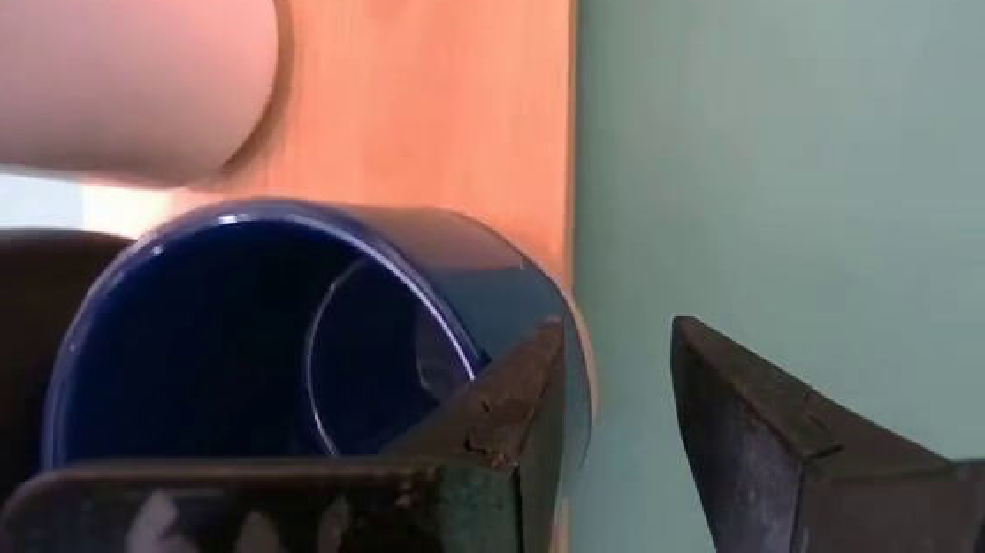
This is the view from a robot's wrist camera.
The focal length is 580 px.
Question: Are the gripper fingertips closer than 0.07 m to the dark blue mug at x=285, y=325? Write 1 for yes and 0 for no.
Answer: 0

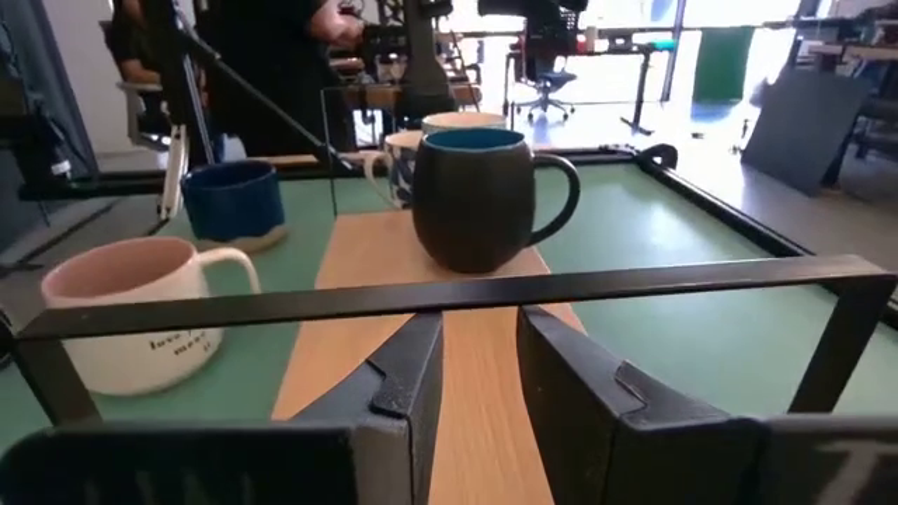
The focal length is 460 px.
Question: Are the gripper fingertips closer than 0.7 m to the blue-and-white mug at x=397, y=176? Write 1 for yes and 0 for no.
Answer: 1

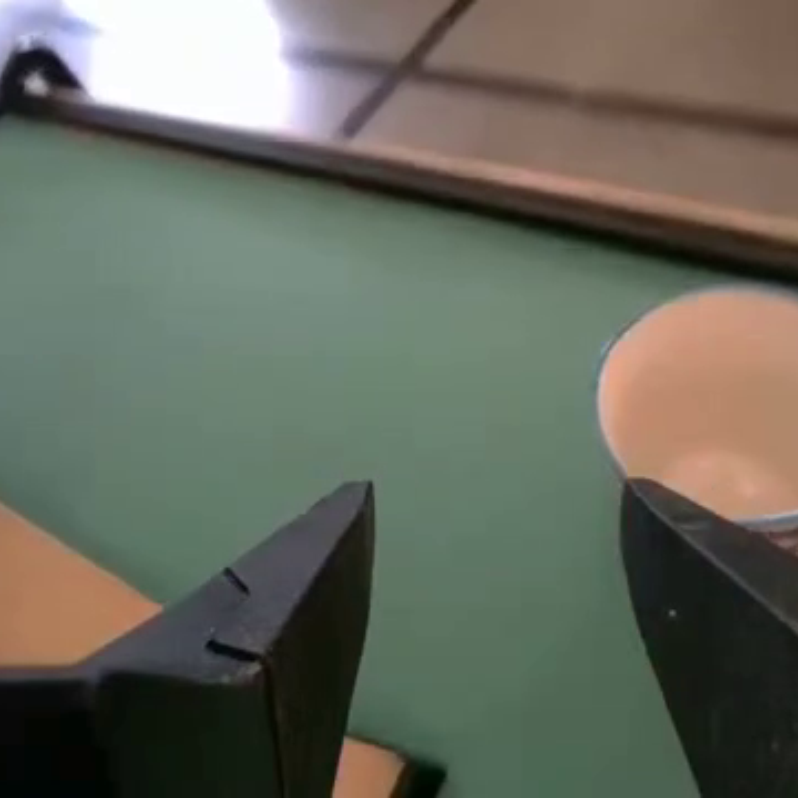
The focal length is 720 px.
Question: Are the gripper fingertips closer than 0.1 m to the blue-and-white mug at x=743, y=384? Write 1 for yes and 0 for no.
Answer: 0

